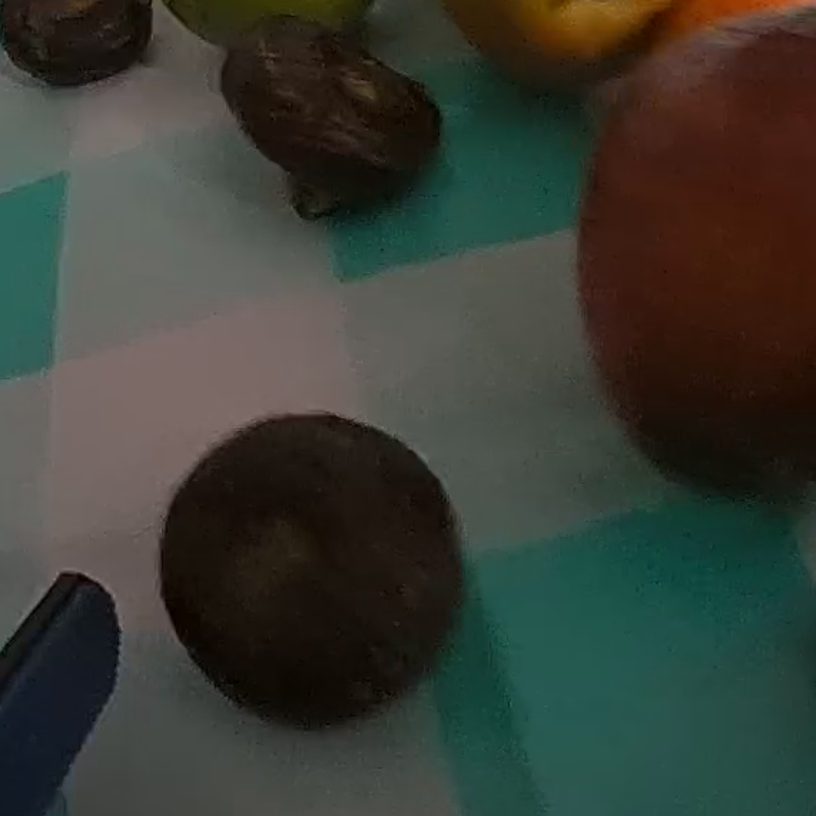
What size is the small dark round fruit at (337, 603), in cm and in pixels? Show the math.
Physical size ≈ 3.9 cm
Edges: (229, 440), (399, 695)
Size in pixels = √((399 - 229)² + (695 - 440)²) = 306 px
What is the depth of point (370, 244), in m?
0.164
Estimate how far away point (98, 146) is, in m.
0.190
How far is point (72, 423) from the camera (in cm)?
14.7
